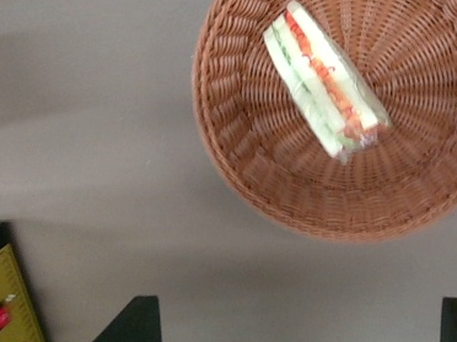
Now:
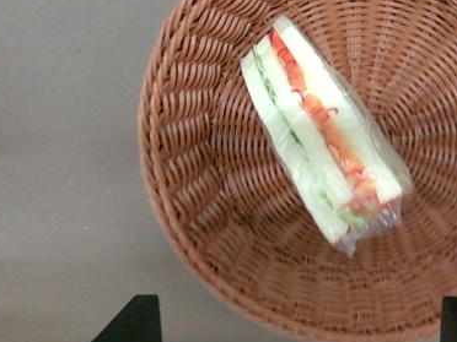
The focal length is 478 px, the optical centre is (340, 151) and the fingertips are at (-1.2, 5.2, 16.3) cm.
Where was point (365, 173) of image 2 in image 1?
[353, 109]
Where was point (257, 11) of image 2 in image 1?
out of view
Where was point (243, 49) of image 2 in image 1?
[264, 24]
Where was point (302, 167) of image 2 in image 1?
[311, 107]
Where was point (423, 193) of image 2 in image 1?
[399, 129]
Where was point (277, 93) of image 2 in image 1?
[291, 57]
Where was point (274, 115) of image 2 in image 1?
[290, 73]
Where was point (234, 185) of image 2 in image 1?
[259, 126]
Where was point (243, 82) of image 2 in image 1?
[265, 49]
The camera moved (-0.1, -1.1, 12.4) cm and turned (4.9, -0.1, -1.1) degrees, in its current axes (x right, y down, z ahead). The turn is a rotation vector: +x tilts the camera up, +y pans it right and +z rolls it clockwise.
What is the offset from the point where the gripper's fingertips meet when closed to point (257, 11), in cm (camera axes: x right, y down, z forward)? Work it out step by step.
Same point in image 1: out of view, so can't triangulate
Estimated depth: about 31.7 cm
Right of the camera = (x - centre x) * depth / focal length = (257 - 340) * 31.7 / 478 = -5.5 cm
Down from the camera = (y - centre y) * depth / focal length = (11 - 151) * 31.7 / 478 = -9.3 cm
Offset = (right, down, depth) - fingertips = (-5.5, -9.3, 31.7) - (-1.2, 5.2, 16.3) = (-4.3, -14.5, 15.4) cm
Between the fingers? no
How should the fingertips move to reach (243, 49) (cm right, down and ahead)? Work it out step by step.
Same point in image 1: (264, 24)
Lens distortion: small
With the camera's turn undone = (264, 24) rotated by (-4.9, 0.1, 1.1) degrees = (268, 66)
Disparity in x = 268 - 243 = 25 px
Pixels from centre = 268 - 340 = -72 px
Depth = (focal length * move right - pixels from centre * move ahead) / disparity = (478 * (-0.1) - (-72) * 12.4) / 25 = (-47.8 - (-892.8)) / 25 = 845 / 25 = 33.8 cm
Right of the camera = (x - centre x) * depth / focal length = (243 - 340) * 33.8 / 478 = -6.9 cm
Down from the camera = (y - centre y) * depth / focal length = (49 - 151) * 33.8 / 478 = -7.2 cm
Offset = (right, down, depth) - fingertips = (-6.9, -7.2, 33.8) - (-1.2, 5.2, 16.3) = (-5.7, -12.4, 17.5) cm
Between the fingers? no
